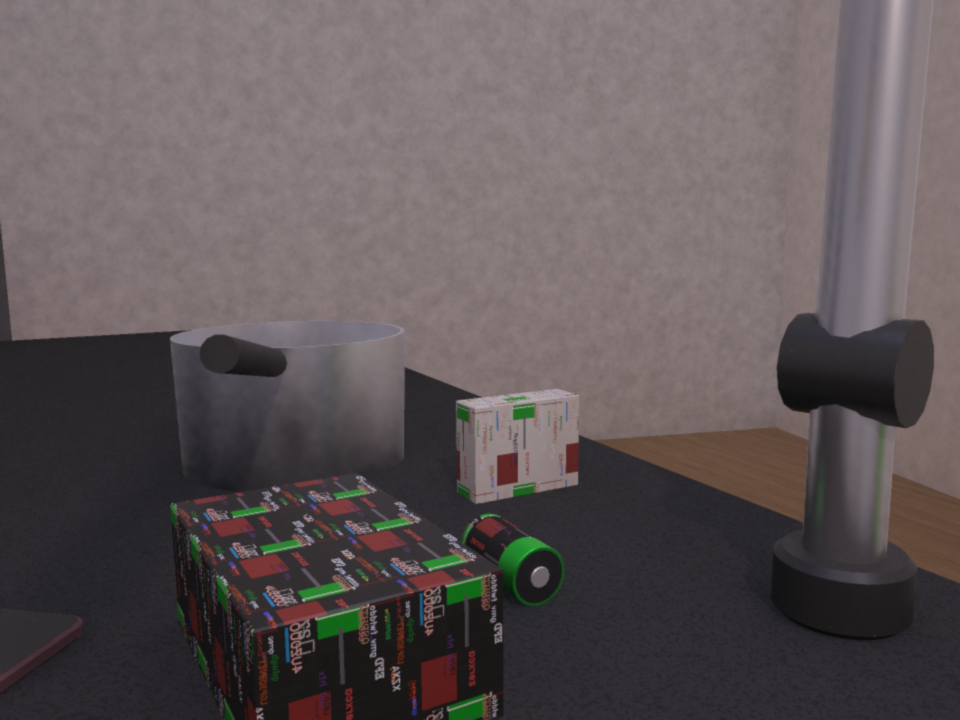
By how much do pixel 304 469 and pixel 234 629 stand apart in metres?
0.338

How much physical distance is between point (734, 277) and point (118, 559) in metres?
4.021

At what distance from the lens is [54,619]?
0.411 meters

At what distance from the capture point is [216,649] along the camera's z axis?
13.28 inches

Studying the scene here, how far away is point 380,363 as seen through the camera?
0.667m

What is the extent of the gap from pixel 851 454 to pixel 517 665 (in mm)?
191

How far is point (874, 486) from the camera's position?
0.398 metres

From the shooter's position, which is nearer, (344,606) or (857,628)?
(344,606)

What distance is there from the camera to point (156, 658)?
15.27 inches

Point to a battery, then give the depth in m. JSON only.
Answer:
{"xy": [517, 558], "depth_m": 0.432}

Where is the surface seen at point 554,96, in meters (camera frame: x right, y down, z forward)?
(0.352, -1.245, 3.824)

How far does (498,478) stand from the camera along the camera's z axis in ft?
2.001

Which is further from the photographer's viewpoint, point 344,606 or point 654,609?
point 654,609

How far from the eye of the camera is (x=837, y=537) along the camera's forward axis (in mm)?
405

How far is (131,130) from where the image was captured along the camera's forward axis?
134.96 inches

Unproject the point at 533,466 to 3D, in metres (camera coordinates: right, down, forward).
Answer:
(0.041, 0.082, 0.624)

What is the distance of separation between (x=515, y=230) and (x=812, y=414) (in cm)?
352.4

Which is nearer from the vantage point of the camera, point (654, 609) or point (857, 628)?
point (857, 628)
